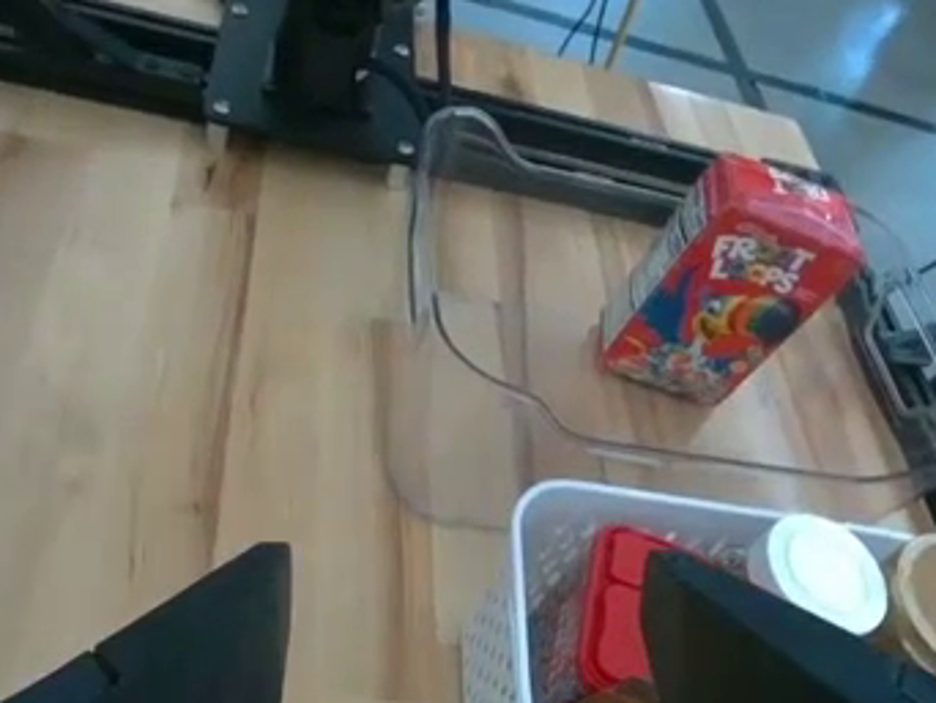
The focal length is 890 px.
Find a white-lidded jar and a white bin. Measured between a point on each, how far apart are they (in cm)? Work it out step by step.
White-lidded jar: pixel (811, 562), depth ≈ 29.3 cm
White bin: pixel (567, 512), depth ≈ 32.1 cm
Difference in the image plane ≈ 7.7 cm
Depth difference = 32.1 - 29.3 = 2.8 cm
Total distance = sqrt(difference in the image plane^2 + depth difference^2) = sqrt(7.7^2 + 2.8^2) = 8.2 cm
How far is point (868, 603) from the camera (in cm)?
28.9
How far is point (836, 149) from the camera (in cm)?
261.4
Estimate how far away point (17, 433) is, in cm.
36.6
